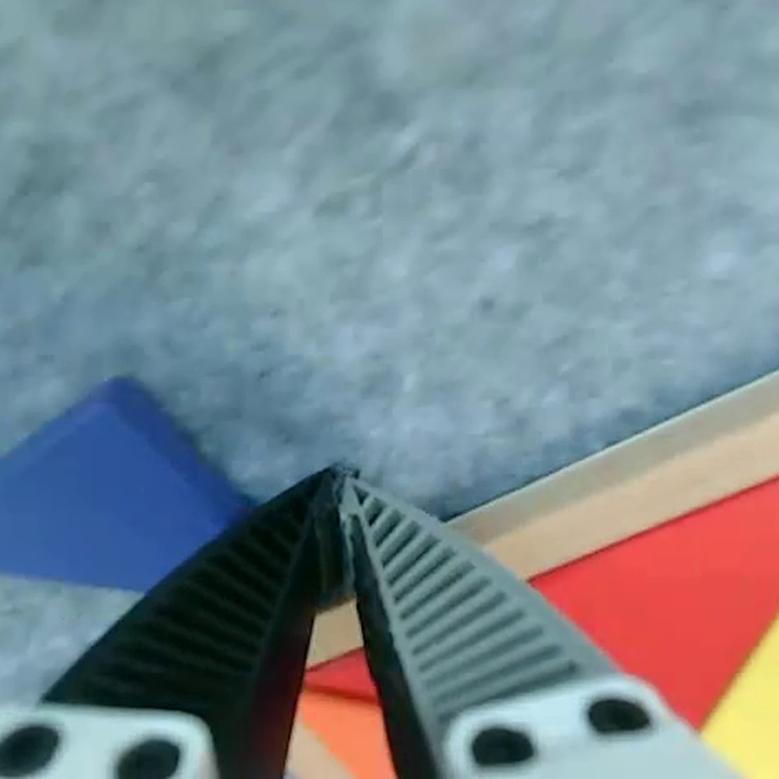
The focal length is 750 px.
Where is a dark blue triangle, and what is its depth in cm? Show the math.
Position in the image: (77, 504)
Edge pixels: (17, 448), (114, 587)
Span in the image = sqrt((114 - 17)^2 + (587 - 448)^2) = 169 px
Actual span: about 2.8 cm
Depth = focal length * actual span / span in the image = 750 * 2.8 / 169 = 12.4 cm
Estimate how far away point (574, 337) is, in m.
0.101
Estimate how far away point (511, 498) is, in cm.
11.3
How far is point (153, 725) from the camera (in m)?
0.074
